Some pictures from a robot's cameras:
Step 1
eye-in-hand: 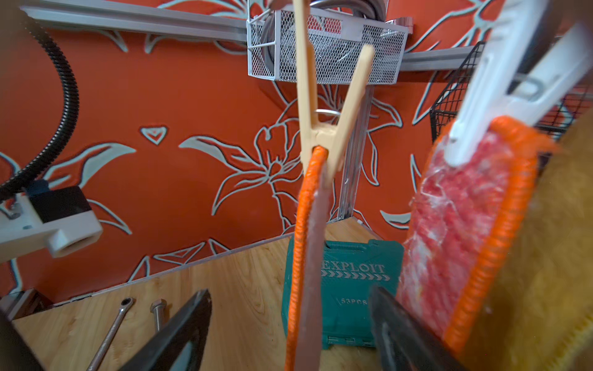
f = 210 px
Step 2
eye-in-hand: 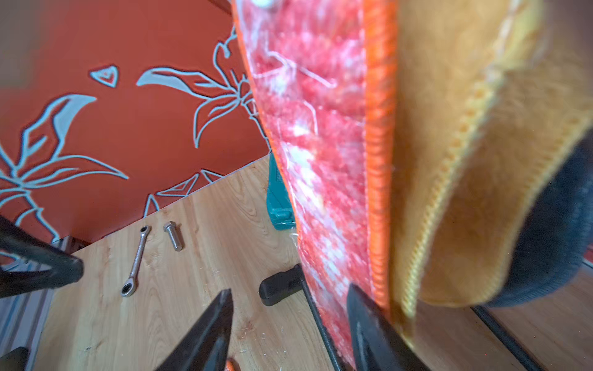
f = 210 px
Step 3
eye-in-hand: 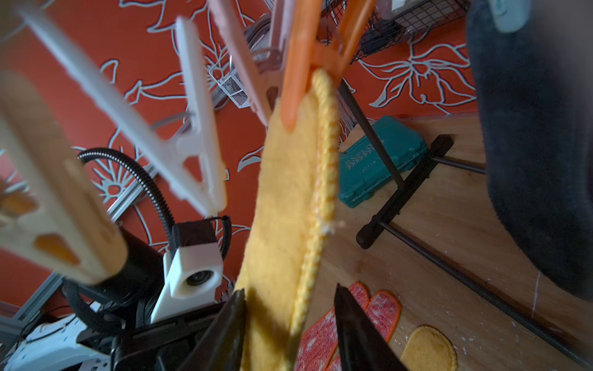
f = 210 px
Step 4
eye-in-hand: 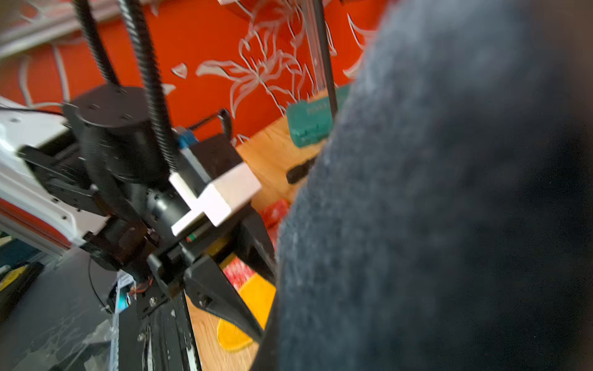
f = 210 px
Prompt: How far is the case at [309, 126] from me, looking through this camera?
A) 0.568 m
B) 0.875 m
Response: A

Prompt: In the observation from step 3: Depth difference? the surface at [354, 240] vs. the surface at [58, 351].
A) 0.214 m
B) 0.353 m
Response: A

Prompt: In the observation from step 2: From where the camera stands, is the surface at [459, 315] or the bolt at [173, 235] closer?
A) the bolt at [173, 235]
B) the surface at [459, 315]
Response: B

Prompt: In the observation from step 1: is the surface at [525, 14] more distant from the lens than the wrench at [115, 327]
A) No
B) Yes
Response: A

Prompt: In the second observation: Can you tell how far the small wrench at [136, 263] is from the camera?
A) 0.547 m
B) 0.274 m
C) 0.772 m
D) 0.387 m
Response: D

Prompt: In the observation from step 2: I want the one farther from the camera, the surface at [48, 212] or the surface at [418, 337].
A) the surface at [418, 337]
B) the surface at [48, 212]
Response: B

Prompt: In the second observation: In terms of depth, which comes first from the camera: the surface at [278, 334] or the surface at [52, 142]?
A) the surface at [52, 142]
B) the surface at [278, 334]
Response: B

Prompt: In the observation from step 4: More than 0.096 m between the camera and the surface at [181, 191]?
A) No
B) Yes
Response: B

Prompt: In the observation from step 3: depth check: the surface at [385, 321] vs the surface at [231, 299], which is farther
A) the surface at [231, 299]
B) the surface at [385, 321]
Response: B

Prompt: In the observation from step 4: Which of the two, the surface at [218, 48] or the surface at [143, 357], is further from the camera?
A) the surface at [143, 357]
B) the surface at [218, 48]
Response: B

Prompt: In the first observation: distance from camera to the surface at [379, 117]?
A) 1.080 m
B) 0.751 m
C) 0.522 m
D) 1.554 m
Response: C

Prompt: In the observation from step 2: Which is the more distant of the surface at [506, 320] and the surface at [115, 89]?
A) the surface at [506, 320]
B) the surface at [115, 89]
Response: B

